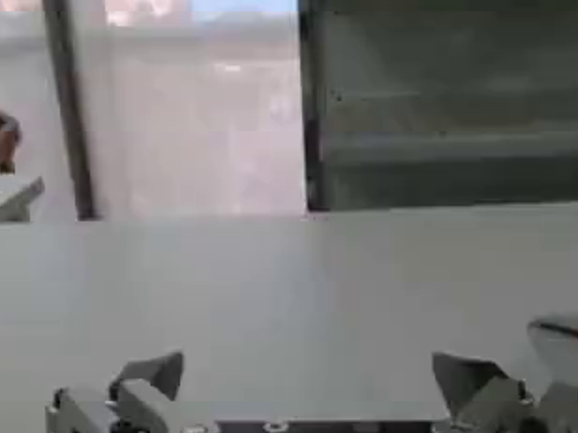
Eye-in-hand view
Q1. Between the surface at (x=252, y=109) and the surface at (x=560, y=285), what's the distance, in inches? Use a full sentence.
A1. Measured in 3D, the distance from the surface at (x=252, y=109) to the surface at (x=560, y=285) is 53.7 in.

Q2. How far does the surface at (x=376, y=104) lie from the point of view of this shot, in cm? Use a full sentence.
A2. The distance from the camera to the surface at (x=376, y=104) is 143.0 cm.

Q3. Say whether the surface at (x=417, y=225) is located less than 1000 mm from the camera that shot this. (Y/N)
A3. Y

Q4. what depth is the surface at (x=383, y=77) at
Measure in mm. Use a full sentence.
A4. In camera coordinates, the surface at (x=383, y=77) has a depth of 1474 mm.

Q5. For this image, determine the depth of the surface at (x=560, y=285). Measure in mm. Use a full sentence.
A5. From the viewpoint of this photo, the surface at (x=560, y=285) is 447 mm away.

